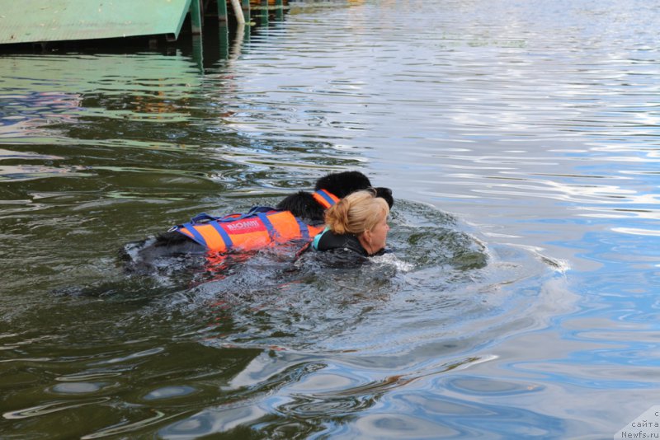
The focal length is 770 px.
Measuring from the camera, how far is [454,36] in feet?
79.6

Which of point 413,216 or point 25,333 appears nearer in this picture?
point 25,333

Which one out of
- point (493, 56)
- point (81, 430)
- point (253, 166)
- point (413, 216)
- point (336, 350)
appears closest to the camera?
point (81, 430)

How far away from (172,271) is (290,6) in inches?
1453

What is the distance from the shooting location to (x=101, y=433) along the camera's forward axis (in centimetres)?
324

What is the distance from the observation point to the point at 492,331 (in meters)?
4.51

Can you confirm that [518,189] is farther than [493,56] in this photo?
No

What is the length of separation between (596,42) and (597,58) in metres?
4.09

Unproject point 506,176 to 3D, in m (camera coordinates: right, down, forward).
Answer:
(1.88, -0.46, 8.27)

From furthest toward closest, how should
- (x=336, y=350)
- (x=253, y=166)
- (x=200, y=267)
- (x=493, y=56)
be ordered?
(x=493, y=56), (x=253, y=166), (x=200, y=267), (x=336, y=350)

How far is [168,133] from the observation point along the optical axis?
32.7 feet

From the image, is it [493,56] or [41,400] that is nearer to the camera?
[41,400]

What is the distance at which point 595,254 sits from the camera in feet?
19.8

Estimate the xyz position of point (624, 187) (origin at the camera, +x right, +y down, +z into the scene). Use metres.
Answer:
(3.01, -0.33, 7.89)

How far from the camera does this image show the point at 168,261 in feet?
16.6

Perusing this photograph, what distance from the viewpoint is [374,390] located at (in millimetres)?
3758

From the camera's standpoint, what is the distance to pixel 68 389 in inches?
143

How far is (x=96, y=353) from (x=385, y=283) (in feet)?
6.48

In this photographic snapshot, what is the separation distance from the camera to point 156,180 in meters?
7.76

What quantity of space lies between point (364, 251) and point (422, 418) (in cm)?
193

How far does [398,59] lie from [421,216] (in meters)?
12.2

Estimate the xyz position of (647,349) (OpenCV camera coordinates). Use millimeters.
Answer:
(1801, 738, 4395)

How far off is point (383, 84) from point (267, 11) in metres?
20.0
